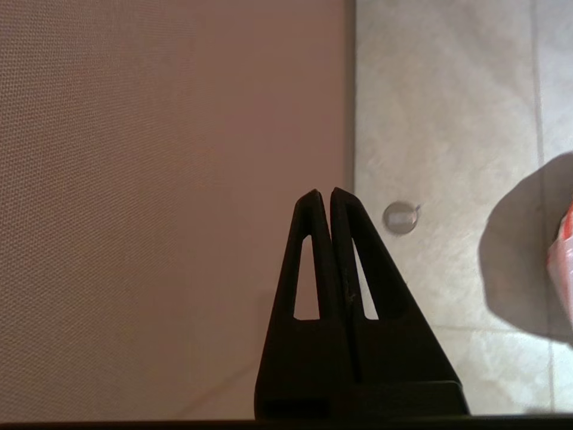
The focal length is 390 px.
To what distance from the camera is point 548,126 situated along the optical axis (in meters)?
0.629

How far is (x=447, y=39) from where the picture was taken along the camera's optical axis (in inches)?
28.74

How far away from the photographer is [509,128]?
0.654 meters

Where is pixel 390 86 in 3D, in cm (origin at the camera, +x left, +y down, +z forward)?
(-20.2, -25.1, 75.3)

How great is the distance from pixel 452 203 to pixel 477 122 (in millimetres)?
153

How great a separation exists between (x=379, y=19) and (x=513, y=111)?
1.068ft

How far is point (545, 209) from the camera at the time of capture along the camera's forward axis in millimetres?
609

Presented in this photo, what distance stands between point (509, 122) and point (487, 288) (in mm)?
286

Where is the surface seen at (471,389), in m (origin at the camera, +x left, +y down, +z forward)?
(-0.298, 0.281, 0.609)

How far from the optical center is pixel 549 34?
647mm

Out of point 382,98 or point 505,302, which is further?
point 382,98

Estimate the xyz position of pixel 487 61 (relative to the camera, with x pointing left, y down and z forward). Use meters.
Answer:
(-0.363, -0.276, 0.691)

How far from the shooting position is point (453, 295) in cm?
63.8

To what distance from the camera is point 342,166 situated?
657mm

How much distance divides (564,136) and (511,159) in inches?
3.27

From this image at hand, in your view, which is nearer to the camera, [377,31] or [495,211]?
[495,211]

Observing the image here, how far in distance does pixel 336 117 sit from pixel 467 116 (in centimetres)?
24.8

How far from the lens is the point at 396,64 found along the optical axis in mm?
759

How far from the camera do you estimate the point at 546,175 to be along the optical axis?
0.617 metres

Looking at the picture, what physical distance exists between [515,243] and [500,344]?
0.162 m

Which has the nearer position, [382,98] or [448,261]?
[448,261]
